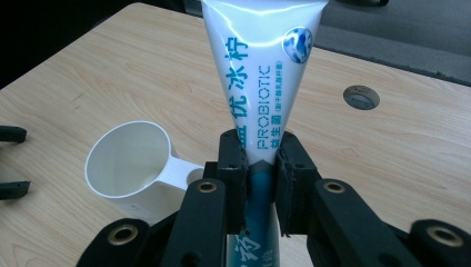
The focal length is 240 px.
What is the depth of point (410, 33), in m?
1.381
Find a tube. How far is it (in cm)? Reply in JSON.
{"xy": [261, 78], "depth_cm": 7.4}
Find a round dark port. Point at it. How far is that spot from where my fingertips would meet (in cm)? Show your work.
Where the fingertips would meet: at (254, 147), depth ≈ 11.2 cm
Round dark port: at (360, 97), depth ≈ 35.0 cm
Forward = object depth - fingertip depth = 35.0 - 11.2 = 23.8 cm
Right of the fingertips ≈ 17.4 cm
Down from the fingertips ≈ -5.9 cm
Total distance = sqrt(forward^2 + right^2 + down^2) = sqrt(23.8^2 + 17.4^2 + (-5.9)^2) = 30.1 cm
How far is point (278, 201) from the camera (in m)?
0.087
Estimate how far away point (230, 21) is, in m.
0.069
